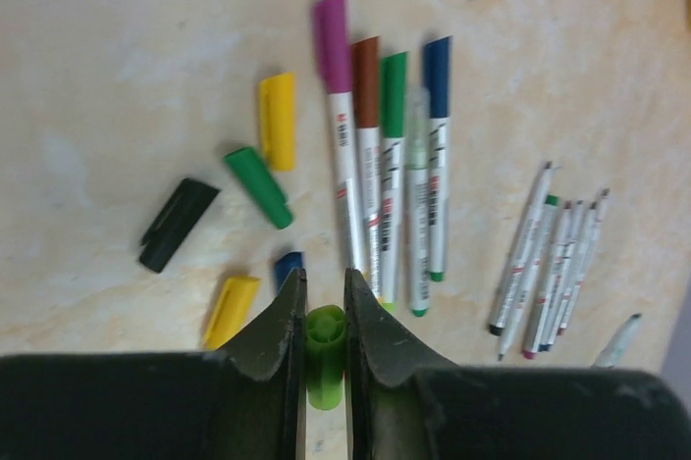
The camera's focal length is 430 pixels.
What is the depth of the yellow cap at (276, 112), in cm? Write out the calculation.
Physical size ≈ 3.9 cm
Endpoints: (276, 76), (278, 170)
Apparent size = √((278 - 276)² + (170 - 76)²) = 94 px
Depth = focal length × physical size / apparent size = 430 × 3.9 / 94 = 17.8 cm
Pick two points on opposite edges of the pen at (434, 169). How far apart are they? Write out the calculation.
Physical size ≈ 13.8 cm
Endpoints: (434, 281), (436, 40)
Apparent size = √((436 - 434)² + (281 - 40)²) = 241 px
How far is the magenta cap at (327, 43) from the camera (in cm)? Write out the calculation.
Physical size ≈ 1.5 cm
Endpoints: (315, 44), (348, 42)
Apparent size = √((348 - 315)² + (44 - 42)²) = 33 px
Depth = focal length × physical size / apparent size = 430 × 1.5 / 33 = 19.5 cm
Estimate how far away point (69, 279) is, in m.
0.158
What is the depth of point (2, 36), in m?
0.132
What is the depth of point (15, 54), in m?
0.135
